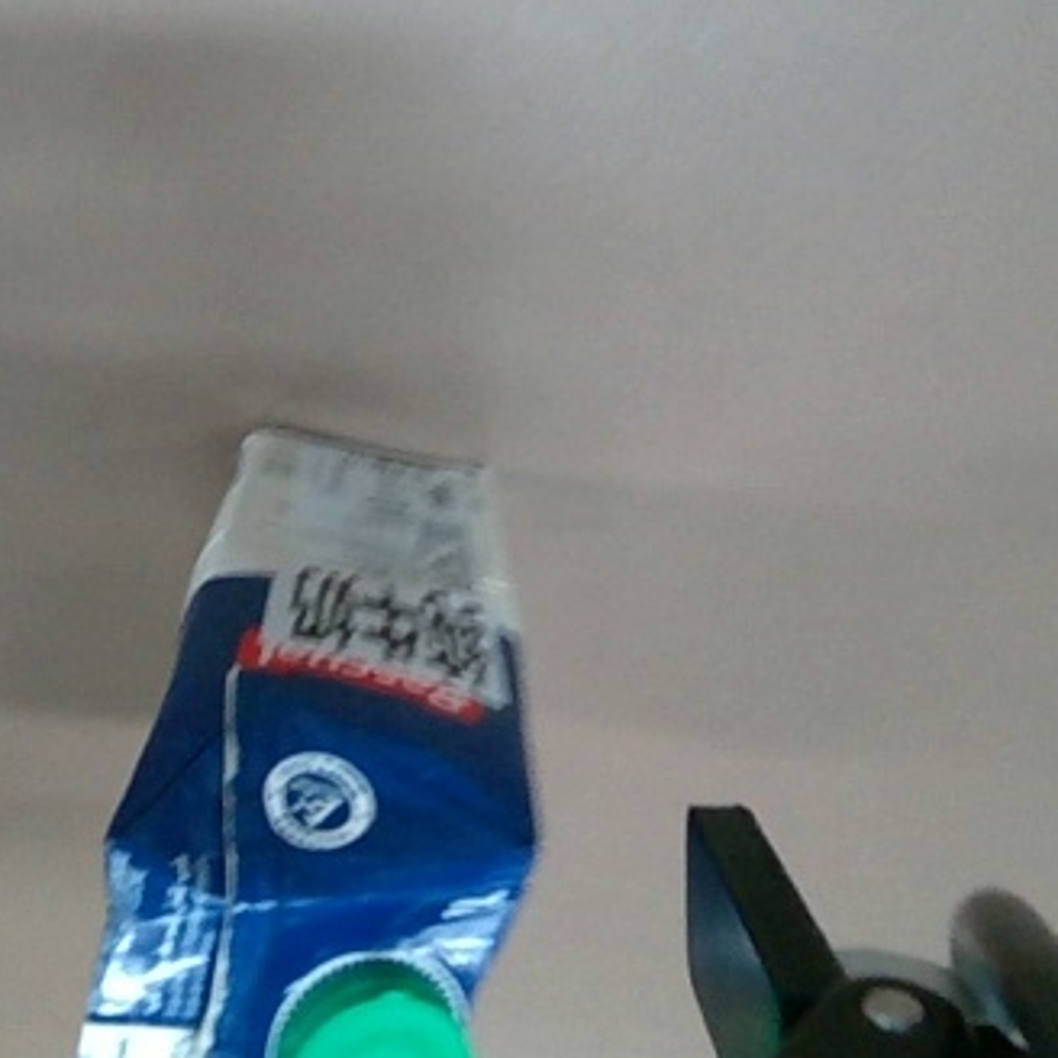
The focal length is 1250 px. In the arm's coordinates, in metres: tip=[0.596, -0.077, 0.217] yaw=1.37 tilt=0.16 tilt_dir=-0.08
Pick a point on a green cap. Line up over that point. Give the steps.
Green cap: pixel (375, 1056)
Going straight down, the gripper lands at: (343, 378)
Error right in the picture ≈ 0.007 m
Error up in the picture ≈ -0.053 m
Picture right, in the arm's axes = (cos(yaw), sin(yaw)) = (cos(1.37), sin(1.37)) = (0.199, 0.980)
Picture up, in the arm's axes = (-sin(yaw), cos(yaw)) = (-0.980, 0.199)
Move = error right × picture right + error up × picture up = 0.007 × (0.199, 0.980) + (-0.053) × (-0.980, 0.199) = (0.053, -0.004) m
New position = tip + move = (0.596, -0.077) + (0.053, -0.004) = (0.649, -0.081) m
Distance to move = √(0.053² + (-0.004)²) = 0.053 m
Lined up already (within 0.02 m)? 0.053 ≥ 0.02, so no
